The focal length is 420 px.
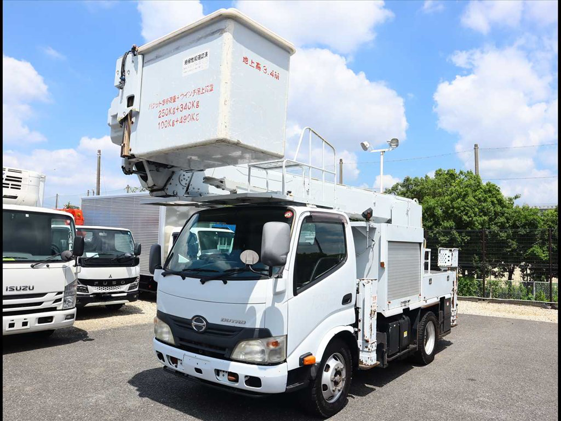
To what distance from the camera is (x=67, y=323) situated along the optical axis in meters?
7.21

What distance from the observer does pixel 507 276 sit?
1429cm

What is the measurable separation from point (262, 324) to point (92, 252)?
7.55 m

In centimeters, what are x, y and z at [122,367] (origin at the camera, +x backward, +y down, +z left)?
(-608, 225, 226)

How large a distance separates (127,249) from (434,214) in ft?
40.7

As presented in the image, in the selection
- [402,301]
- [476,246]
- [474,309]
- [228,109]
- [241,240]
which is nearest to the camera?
[228,109]

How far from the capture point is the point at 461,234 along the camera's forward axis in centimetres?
1520

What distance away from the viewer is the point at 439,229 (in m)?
16.7

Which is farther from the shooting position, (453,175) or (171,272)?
(453,175)

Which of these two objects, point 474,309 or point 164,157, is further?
point 474,309

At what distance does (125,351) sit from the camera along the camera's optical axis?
22.9 ft

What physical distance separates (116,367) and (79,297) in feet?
13.2

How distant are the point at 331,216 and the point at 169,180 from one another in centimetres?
206

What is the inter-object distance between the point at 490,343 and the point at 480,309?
4.75 metres

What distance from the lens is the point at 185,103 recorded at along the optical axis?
4.12m

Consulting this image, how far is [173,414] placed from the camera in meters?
4.41

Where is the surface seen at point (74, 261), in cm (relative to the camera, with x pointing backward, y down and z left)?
(-745, 89, 363)

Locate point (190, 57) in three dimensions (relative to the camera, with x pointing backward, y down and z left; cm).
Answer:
(-414, -149, 88)

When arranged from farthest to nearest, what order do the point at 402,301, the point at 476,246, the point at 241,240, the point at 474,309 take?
the point at 476,246
the point at 474,309
the point at 402,301
the point at 241,240

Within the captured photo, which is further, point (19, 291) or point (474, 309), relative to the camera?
point (474, 309)

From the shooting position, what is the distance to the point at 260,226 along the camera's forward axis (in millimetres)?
4520

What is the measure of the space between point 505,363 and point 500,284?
821 cm

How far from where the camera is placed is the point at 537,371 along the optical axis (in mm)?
6484
